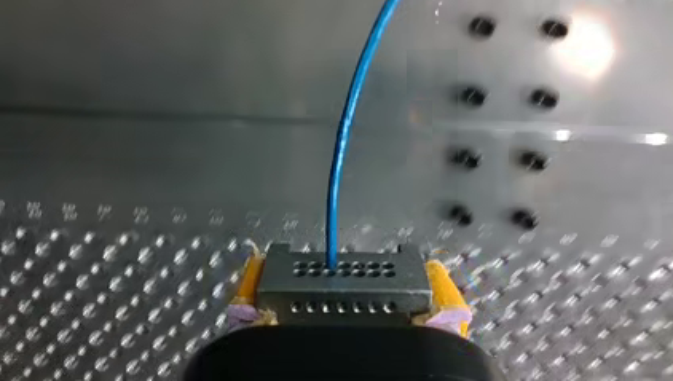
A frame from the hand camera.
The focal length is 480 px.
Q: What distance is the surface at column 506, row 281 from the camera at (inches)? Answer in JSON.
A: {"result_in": 9.8}
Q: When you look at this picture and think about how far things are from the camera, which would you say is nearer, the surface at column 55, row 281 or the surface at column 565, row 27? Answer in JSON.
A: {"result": "surface at column 565, row 27"}
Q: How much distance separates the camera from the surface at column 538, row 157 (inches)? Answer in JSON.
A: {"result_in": 8.9}
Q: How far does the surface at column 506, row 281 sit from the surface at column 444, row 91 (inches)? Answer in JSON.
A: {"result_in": 4.1}
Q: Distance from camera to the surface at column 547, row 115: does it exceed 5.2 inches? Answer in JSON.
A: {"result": true}
